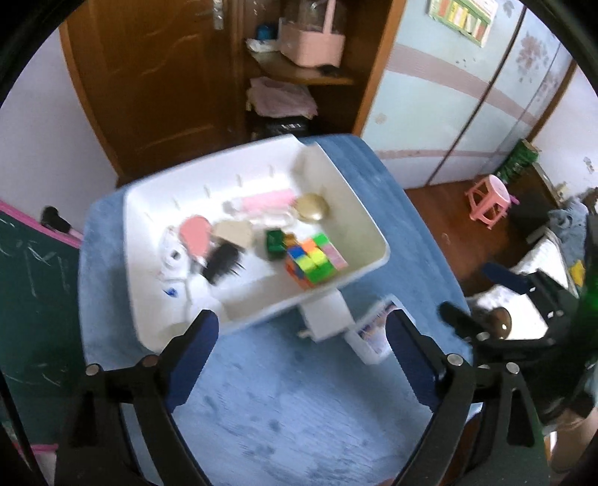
Where along the depth axis is the round gold tin, counting from the camera in m?
0.360
Determine the physical width of the round gold tin. In m, please.
0.054
Who's farther from the camera here, the blue-covered table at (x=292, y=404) or the white bin?
white bin
